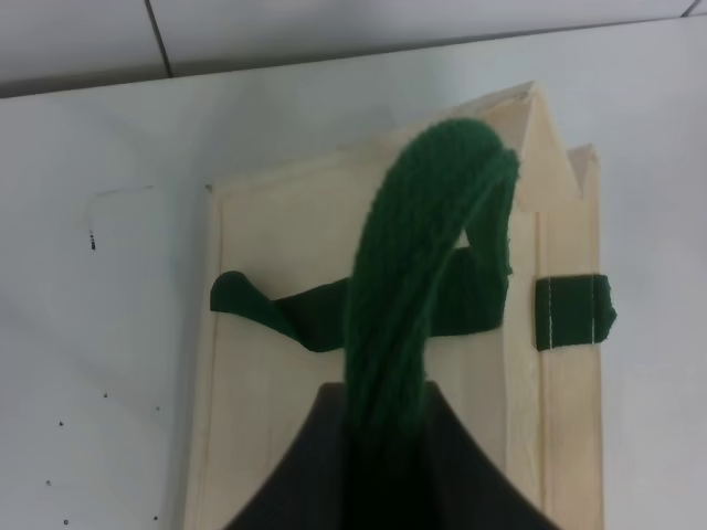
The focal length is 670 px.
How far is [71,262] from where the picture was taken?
1.484ft

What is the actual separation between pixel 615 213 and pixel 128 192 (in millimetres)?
348

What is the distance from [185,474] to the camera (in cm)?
43.4

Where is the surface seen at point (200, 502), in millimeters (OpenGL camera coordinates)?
(-96, -153, -429)

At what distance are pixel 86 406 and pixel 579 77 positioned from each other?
1.383 feet

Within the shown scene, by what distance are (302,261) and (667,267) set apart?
0.265m

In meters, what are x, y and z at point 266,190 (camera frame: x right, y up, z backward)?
(-0.059, 0.049, -0.465)

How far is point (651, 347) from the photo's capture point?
1.569 ft

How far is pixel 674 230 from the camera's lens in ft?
1.629

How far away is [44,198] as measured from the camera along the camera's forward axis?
0.459m

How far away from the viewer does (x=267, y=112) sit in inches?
19.08

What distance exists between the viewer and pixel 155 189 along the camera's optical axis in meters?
0.467

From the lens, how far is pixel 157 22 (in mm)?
436

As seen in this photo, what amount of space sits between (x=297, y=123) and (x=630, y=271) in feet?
0.860

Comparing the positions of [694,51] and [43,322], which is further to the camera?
[694,51]

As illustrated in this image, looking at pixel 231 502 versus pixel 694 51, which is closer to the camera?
pixel 231 502

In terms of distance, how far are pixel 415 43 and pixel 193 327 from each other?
0.877 feet

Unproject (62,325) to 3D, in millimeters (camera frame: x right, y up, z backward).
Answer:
(-190, -42, -444)

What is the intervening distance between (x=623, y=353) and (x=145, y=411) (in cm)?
32.8

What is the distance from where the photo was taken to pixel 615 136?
1.663 ft
